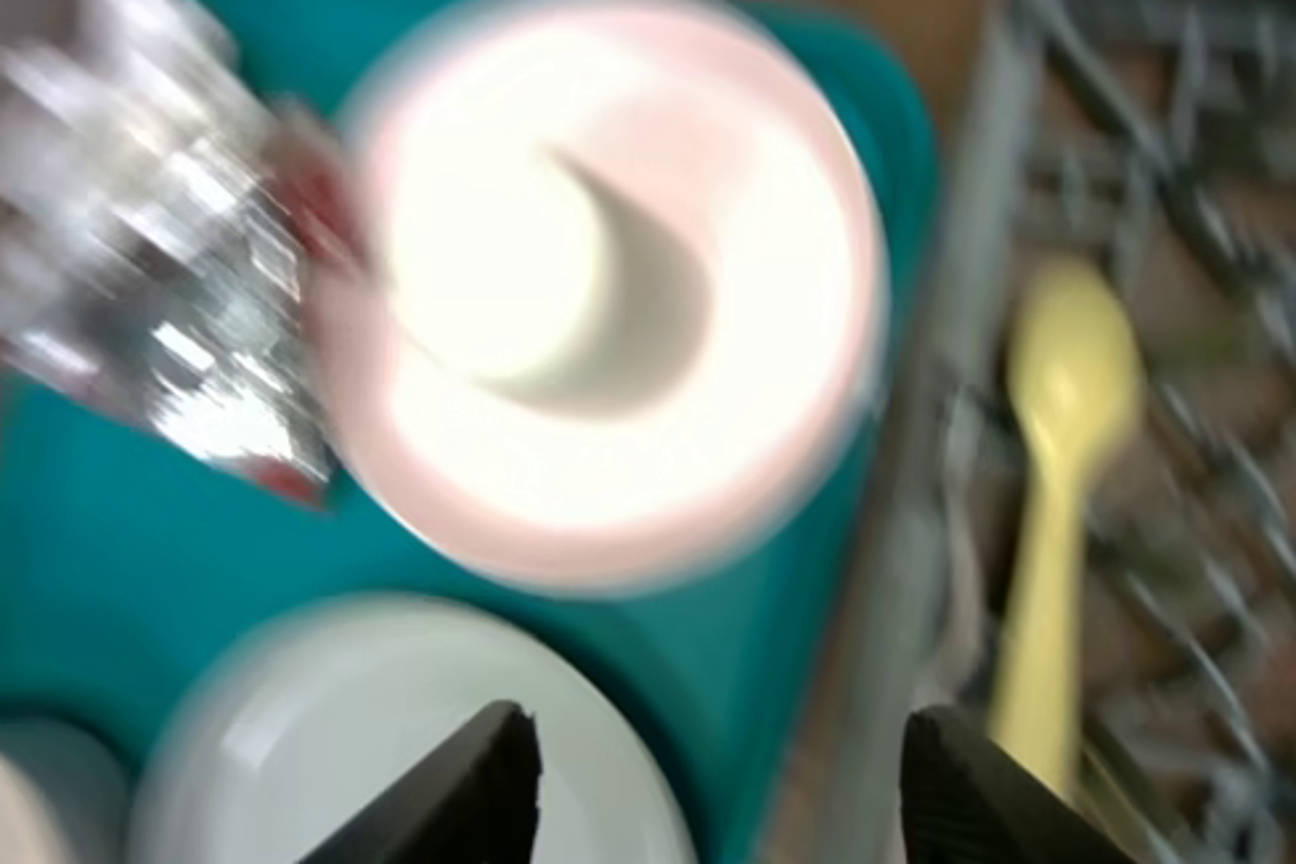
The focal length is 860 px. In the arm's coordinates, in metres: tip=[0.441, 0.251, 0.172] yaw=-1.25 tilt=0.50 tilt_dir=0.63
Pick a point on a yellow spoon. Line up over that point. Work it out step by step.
Yellow spoon: pixel (1074, 367)
Going straight down, the gripper lands at: (810, 571)
Error right in the image ≈ 0.070 m
Error up in the image ≈ 0.057 m
Image right, in the arm's axes = (cos(yaw), sin(yaw)) = (cos(-1.25), sin(-1.25)) = (0.315, -0.949)
Image up, in the arm's axes = (-sin(yaw), cos(yaw)) = (0.949, 0.315)
Move = error right × image right + error up × image up = 0.070 × (0.315, -0.949) + 0.057 × (0.949, 0.315) = (0.076, -0.048) m
Target = tip + move = (0.441, 0.251) + (0.076, -0.048) = (0.517, 0.203) m
Distance to move = √(0.076² + (-0.048)²) = 0.090 m
Lined up to begin with (within 0.02 m)? 0.090 ≥ 0.02, so no
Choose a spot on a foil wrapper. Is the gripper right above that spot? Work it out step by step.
Foil wrapper: pixel (136, 287)
Going straight down, the gripper lands at: (810, 571)
Error right in the image ≈ -0.193 m
Error up in the image ≈ 0.084 m
Image right, in the arm's axes = (cos(yaw), sin(yaw)) = (cos(-1.25), sin(-1.25)) = (0.315, -0.949)
Image up, in the arm's axes = (-sin(yaw), cos(yaw)) = (0.949, 0.315)
Move = error right × image right + error up × image up = -0.193 × (0.315, -0.949) + 0.084 × (0.949, 0.315) = (0.019, 0.210) m
Target = tip + move = (0.441, 0.251) + (0.019, 0.210) = (0.460, 0.461) m
Distance to move = √(0.019² + 0.210²) = 0.211 m
Lined up (within 0.02 m)? 0.211 ≥ 0.02, so no
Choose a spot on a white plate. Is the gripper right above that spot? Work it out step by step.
White plate: pixel (348, 685)
Going straight down, the gripper lands at: (810, 571)
Error right in the image ≈ -0.153 m
Error up in the image ≈ -0.041 m
Image right, in the arm's axes = (cos(yaw), sin(yaw)) = (cos(-1.25), sin(-1.25)) = (0.315, -0.949)
Image up, in the arm's axes = (-sin(yaw), cos(yaw)) = (0.949, 0.315)
Move = error right × image right + error up × image up = -0.153 × (0.315, -0.949) + (-0.041) × (0.949, 0.315) = (-0.087, 0.132) m
Target = tip + move = (0.441, 0.251) + (-0.087, 0.132) = (0.354, 0.383) m
Distance to move = √((-0.087)² + 0.132²) = 0.158 m
Lined up (within 0.02 m)? 0.158 ≥ 0.02, so no
